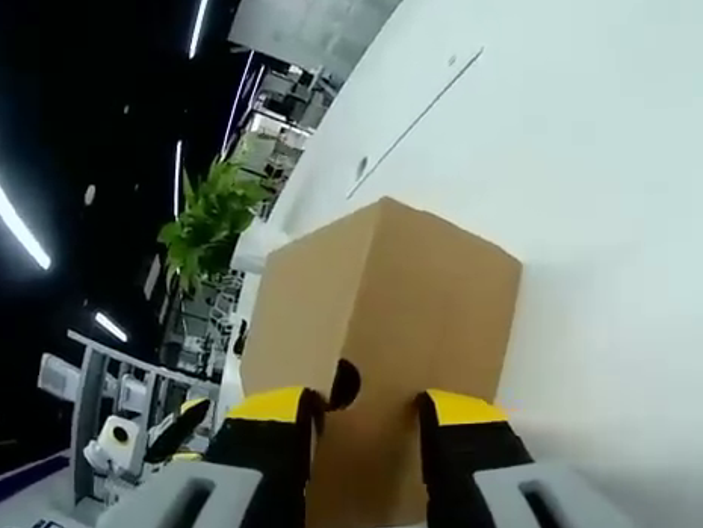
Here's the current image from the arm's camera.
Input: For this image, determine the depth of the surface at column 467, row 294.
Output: 13.7 centimeters, roughly.
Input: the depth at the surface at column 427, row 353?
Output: Approximately 12.5 centimeters.
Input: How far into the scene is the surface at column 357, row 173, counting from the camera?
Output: I'd estimate 49.5 centimeters.
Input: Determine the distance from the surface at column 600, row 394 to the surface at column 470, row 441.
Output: Approximately 8.4 centimeters.
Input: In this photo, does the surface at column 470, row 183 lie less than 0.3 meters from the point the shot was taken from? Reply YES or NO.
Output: YES
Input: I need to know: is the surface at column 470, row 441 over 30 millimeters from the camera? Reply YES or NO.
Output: YES
